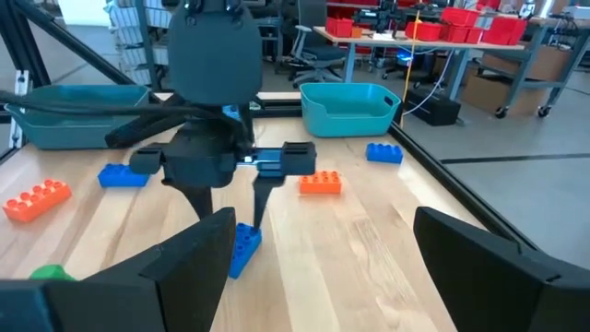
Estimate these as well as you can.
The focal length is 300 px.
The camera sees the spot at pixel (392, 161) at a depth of 0.543 metres.
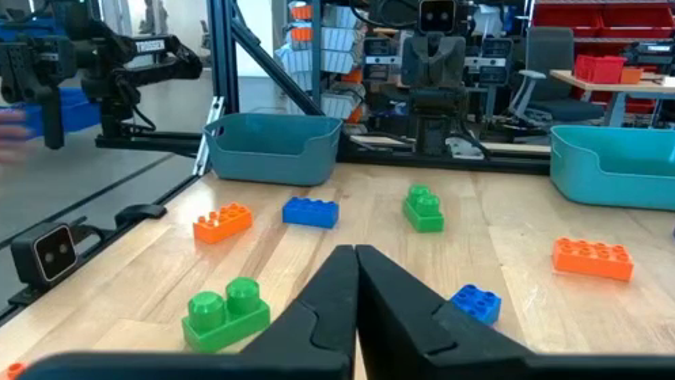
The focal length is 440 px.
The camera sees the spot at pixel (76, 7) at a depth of 0.634 metres.
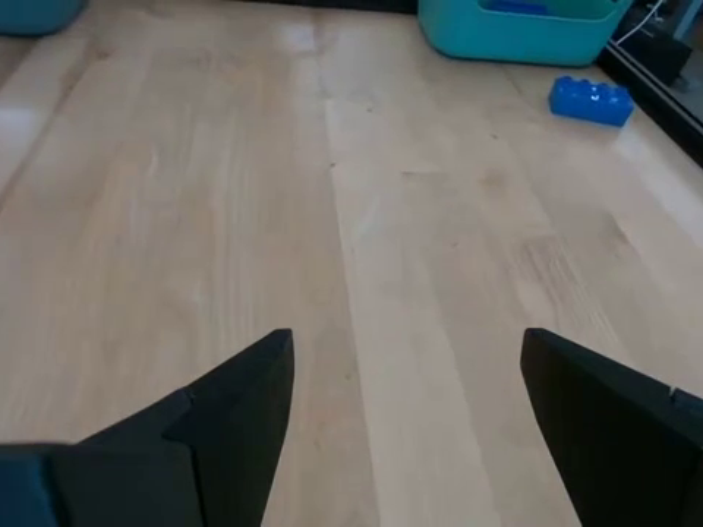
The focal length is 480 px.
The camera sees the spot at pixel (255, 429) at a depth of 0.079 metres.
